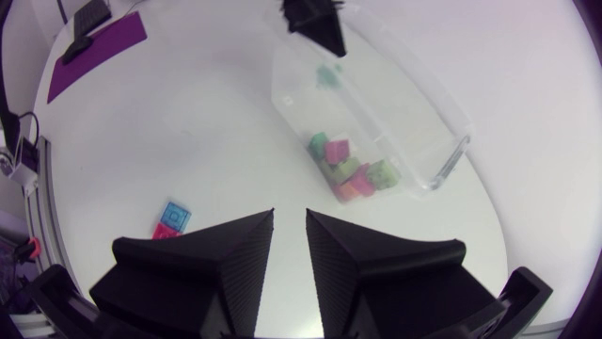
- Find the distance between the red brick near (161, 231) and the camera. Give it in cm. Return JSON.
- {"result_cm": 22.7}
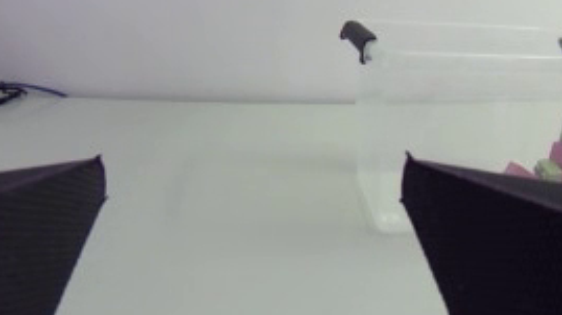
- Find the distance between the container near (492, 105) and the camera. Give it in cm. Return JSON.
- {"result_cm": 37.8}
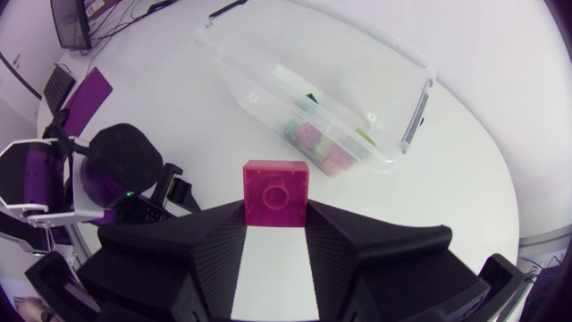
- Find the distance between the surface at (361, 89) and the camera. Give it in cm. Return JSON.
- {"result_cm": 31.8}
